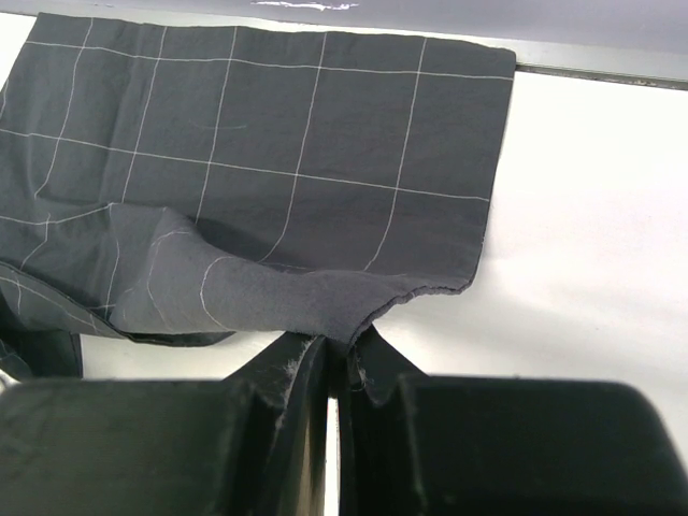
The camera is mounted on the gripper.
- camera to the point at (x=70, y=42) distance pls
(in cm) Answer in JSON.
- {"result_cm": 44.7}
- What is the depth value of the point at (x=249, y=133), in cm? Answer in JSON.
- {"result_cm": 38.1}
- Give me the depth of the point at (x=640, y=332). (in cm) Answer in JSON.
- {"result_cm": 28.5}
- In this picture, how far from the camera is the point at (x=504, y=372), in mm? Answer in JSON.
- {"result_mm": 305}
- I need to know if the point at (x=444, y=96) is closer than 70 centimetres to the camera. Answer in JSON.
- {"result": true}
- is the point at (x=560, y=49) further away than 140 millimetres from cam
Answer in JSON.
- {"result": true}
